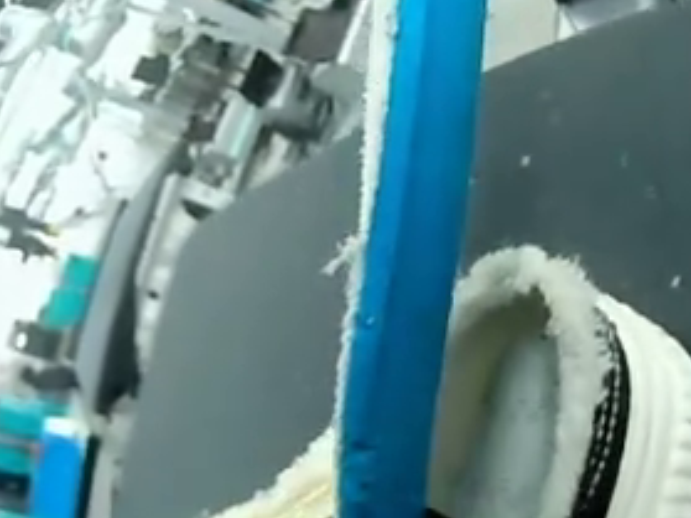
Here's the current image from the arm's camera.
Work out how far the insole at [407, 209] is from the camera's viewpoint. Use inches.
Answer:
2.4 in
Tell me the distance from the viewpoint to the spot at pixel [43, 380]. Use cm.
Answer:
369.4 cm
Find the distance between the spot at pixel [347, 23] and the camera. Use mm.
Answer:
1865 mm
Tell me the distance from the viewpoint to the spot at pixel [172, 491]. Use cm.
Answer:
39.8 cm
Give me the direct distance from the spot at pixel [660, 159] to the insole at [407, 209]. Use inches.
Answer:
4.8 in
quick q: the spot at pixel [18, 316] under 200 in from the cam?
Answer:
yes
